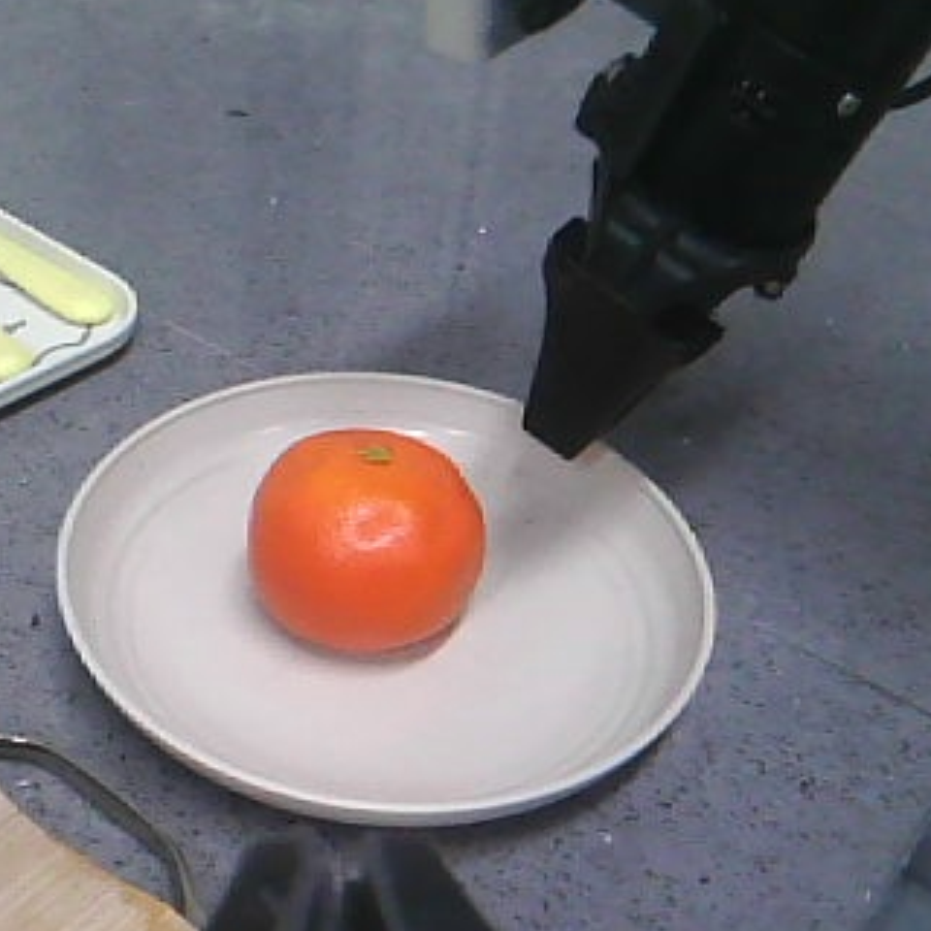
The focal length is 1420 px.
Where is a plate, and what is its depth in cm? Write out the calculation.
Location: (577, 650)
Opposite edges: (59, 599), (714, 599)
Apparent size = 714 − 59 = 655 px
Actual size ≈ 19.4 cm
Distance from the camera = focal length × actual size ÷ apparent size = 1420 × 19.4 ÷ 655 = 42.1 cm
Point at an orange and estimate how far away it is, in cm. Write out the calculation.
Location: (365, 545)
Opposite edges: (248, 541), (484, 541)
Apparent size = 484 − 248 = 236 px
Actual size ≈ 7.0 cm
Distance from the camera = focal length × actual size ÷ apparent size = 1420 × 7.0 ÷ 236 = 42.1 cm
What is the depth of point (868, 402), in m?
0.561
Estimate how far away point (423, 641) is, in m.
0.445
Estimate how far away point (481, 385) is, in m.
0.555
